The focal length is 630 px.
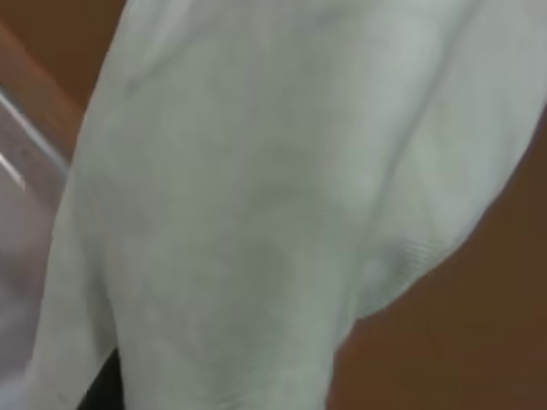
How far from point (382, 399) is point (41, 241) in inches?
12.33

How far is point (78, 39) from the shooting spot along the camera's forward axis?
59.3cm

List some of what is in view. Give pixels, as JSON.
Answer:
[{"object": "cream cloth", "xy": [326, 95]}]

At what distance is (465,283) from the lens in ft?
1.51

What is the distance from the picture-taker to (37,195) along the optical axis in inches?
16.57

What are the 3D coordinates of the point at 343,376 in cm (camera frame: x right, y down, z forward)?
(5.8, 14.7, 56.4)

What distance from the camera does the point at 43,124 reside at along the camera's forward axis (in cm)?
58.4

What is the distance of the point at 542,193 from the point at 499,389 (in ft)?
0.53

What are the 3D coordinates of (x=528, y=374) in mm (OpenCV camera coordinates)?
(174, 115, 463)

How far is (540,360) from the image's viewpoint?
453mm

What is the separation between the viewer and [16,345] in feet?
1.44

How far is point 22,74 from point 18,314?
0.909 feet

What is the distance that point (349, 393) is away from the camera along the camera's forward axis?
556 millimetres

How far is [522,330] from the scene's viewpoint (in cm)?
45.0
